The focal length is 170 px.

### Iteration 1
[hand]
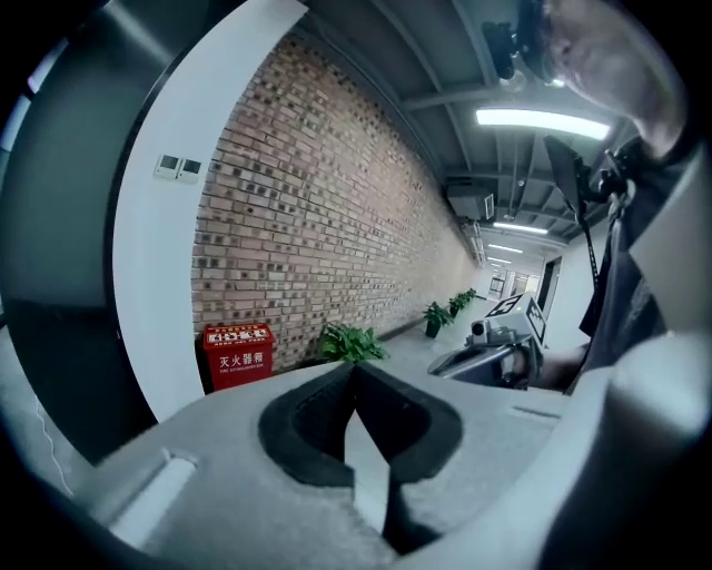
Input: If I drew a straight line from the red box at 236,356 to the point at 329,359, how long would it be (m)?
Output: Approximately 0.61 meters.
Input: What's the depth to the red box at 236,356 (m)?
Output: Approximately 0.71 meters.

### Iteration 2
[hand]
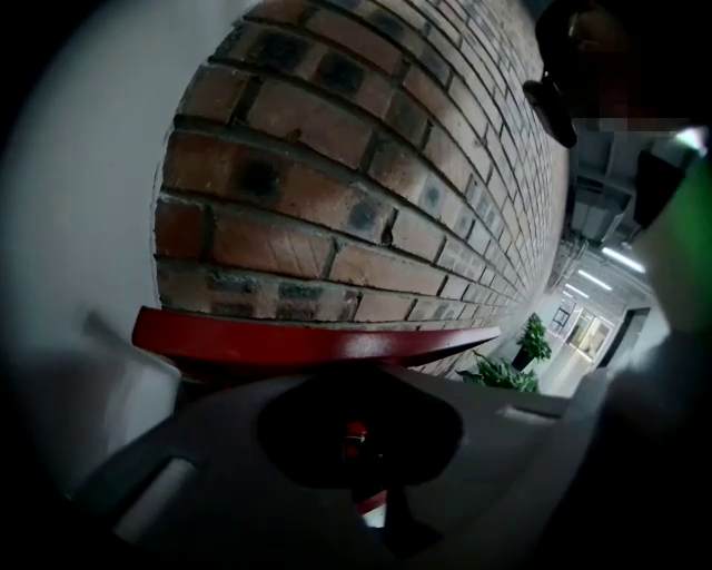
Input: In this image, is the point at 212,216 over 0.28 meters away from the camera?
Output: Nope.
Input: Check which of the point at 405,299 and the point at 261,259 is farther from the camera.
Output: The point at 405,299.
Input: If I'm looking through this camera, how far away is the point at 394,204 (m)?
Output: Approximately 0.19 meters.
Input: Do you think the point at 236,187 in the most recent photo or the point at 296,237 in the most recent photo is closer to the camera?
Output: The point at 236,187 in the most recent photo.
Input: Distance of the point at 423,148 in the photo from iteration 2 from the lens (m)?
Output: Approximately 0.17 meters.
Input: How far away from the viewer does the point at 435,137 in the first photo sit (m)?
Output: Approximately 1.79 meters.
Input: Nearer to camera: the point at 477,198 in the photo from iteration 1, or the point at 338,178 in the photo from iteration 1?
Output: The point at 338,178 in the photo from iteration 1.
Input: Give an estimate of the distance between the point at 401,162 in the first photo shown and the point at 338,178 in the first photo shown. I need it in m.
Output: Approximately 1.01 meters.
